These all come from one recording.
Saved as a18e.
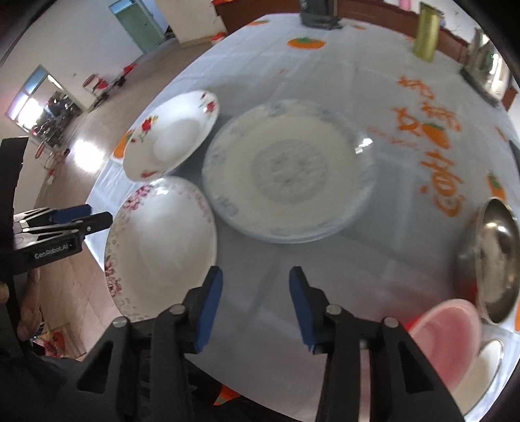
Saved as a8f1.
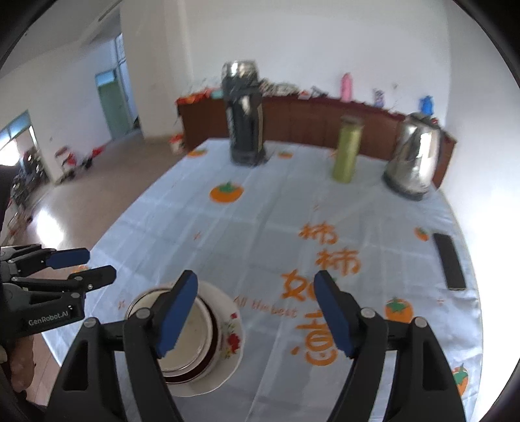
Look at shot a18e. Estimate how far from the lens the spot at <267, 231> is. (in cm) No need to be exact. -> 17cm
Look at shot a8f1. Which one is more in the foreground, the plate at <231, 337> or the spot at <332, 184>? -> The plate at <231, 337>
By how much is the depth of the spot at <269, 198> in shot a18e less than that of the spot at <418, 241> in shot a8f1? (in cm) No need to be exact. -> 15cm
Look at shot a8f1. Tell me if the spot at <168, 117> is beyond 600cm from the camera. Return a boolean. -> False
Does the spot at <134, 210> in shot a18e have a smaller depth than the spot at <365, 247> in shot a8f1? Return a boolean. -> True
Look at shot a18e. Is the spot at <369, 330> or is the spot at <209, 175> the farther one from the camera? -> The spot at <209, 175>
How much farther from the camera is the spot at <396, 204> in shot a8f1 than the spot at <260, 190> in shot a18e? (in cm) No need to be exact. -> 24cm
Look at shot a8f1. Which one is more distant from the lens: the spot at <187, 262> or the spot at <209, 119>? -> The spot at <209, 119>
